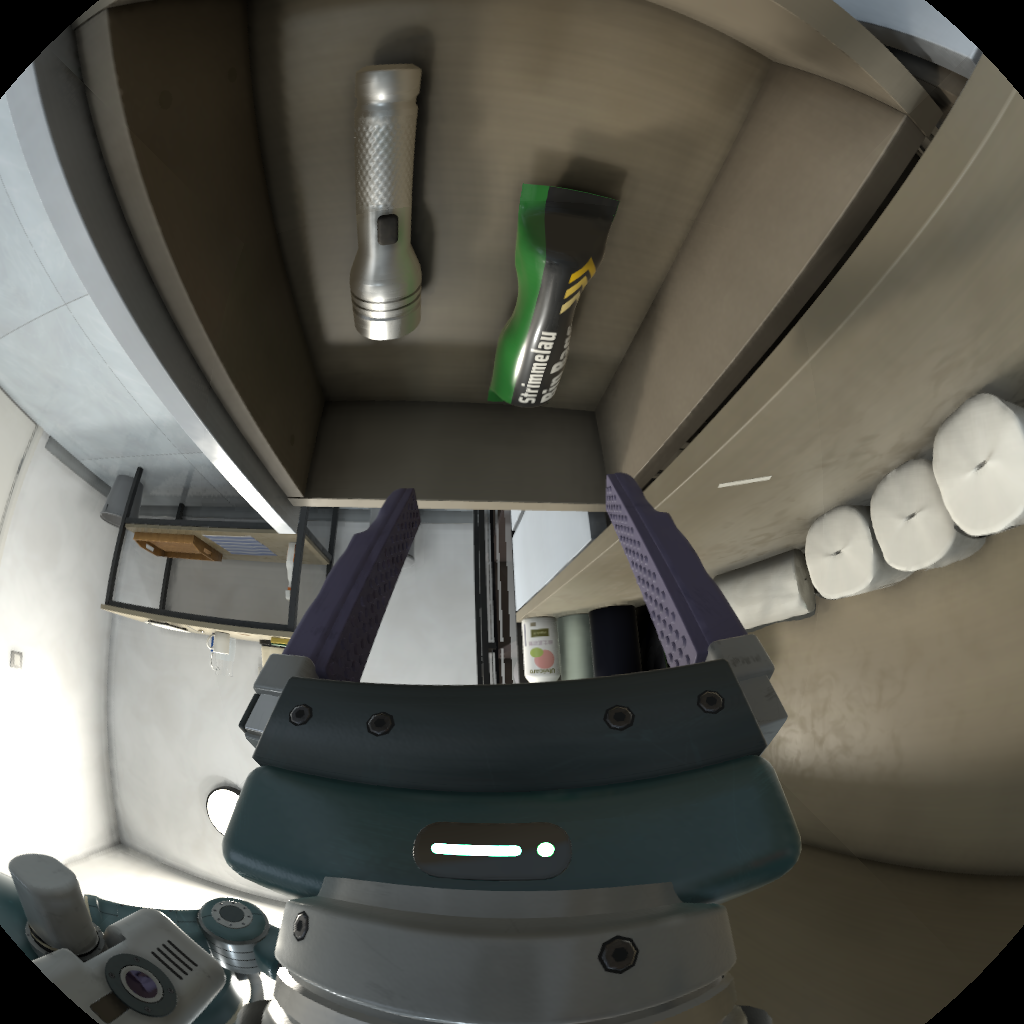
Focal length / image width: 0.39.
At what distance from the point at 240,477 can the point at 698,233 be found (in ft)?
1.076

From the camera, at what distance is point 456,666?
1.941m

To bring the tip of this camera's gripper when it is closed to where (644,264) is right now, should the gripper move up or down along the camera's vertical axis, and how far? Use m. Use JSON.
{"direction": "up", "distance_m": 0.159}

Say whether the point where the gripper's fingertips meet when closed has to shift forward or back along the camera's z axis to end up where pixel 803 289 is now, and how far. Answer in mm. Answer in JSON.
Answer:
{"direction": "back", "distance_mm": 44}

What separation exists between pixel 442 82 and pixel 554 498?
0.303 metres

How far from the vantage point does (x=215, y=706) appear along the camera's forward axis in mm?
1583

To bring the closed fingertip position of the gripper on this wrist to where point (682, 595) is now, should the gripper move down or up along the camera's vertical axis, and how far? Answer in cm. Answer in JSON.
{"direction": "down", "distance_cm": 2.7}

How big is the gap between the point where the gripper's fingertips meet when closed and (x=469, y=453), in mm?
174

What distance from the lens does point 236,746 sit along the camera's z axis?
152.3 centimetres

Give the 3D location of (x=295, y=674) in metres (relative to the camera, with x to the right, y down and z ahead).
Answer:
(-0.047, 0.035, 0.072)

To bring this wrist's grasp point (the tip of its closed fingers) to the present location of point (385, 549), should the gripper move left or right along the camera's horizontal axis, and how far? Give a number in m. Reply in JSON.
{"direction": "left", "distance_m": 0.041}

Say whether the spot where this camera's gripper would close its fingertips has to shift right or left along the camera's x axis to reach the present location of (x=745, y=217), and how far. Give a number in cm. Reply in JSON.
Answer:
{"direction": "right", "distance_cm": 12.1}

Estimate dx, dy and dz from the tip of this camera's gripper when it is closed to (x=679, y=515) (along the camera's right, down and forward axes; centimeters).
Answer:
(11.6, 0.8, 9.0)

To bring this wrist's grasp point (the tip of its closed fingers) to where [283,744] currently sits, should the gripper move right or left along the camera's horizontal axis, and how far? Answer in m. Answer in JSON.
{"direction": "left", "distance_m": 0.036}

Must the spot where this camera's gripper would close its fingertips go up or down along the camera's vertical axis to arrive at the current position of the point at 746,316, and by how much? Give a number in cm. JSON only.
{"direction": "up", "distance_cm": 9.1}

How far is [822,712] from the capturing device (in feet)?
1.107

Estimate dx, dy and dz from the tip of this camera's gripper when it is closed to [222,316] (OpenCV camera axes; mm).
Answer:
(-142, -90, -27)

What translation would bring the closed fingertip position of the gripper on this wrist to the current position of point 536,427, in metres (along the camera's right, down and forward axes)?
(0.023, -0.071, 0.187)

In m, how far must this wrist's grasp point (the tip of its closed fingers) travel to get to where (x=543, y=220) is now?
0.148

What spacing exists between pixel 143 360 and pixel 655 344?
0.304 m
